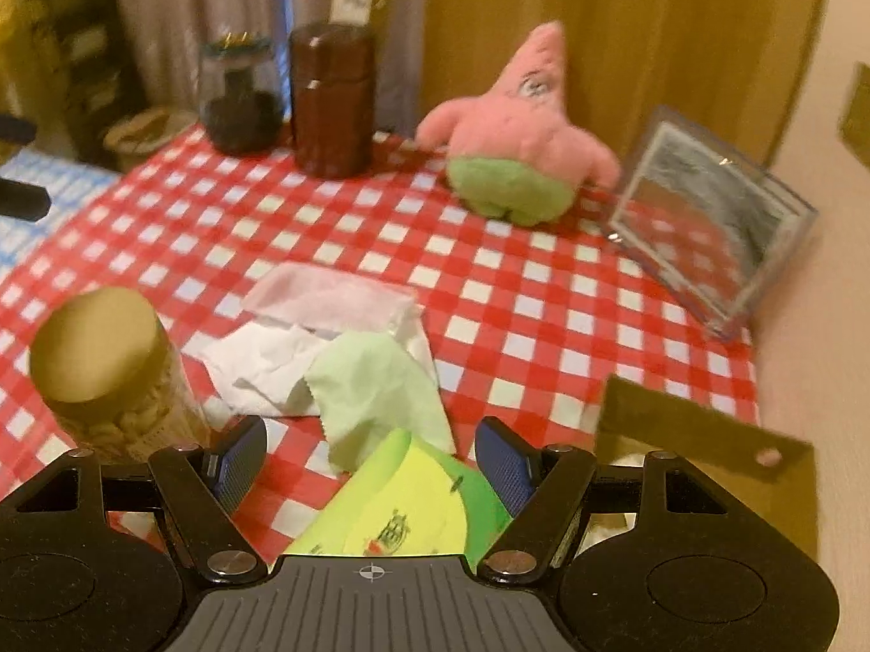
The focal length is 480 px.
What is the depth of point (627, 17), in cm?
42.5
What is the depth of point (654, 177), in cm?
44.5
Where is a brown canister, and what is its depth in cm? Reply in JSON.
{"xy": [331, 57], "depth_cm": 49.6}
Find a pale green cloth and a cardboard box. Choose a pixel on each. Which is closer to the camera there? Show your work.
Pale green cloth: at (366, 386), depth ≈ 33.3 cm
Cardboard box: at (767, 469), depth ≈ 28.4 cm
Comparison: 28.4 < 33.3
Closer to the camera: cardboard box
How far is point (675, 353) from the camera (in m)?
0.40
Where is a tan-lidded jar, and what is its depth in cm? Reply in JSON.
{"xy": [104, 365], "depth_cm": 23.7}
